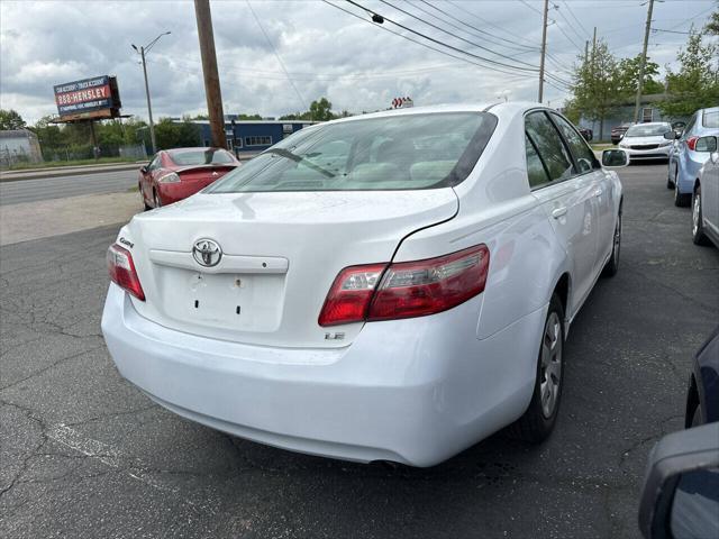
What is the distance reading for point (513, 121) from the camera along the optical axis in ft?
8.71

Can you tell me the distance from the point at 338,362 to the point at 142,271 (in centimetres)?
103

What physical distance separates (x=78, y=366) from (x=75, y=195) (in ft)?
52.8

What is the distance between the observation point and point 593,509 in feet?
6.82

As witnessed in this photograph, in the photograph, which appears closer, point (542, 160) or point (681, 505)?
point (681, 505)

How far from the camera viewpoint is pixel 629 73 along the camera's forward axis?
47.6m

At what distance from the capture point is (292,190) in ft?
8.00

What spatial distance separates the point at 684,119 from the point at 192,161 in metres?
42.2

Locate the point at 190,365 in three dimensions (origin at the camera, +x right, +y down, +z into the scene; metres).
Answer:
(-0.64, 0.36, 2.03)

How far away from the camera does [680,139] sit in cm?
972

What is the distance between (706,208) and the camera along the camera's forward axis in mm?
5488

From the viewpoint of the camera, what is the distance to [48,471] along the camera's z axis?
2551 millimetres

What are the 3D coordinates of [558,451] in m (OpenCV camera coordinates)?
(0.91, 0.83, 2.46)

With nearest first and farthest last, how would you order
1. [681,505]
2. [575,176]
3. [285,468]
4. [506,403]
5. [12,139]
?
[681,505], [506,403], [285,468], [575,176], [12,139]

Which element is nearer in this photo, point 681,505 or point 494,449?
point 681,505

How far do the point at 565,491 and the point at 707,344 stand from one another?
89 centimetres

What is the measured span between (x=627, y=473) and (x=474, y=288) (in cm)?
118

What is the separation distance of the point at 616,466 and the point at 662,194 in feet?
31.9

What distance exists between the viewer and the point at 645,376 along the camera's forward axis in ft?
10.2

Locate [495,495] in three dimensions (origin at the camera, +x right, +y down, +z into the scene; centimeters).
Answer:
(56, 93, 220)

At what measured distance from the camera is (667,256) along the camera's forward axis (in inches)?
229

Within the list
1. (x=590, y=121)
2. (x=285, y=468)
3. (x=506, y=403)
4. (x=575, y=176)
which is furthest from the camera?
(x=590, y=121)

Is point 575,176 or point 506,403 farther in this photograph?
point 575,176
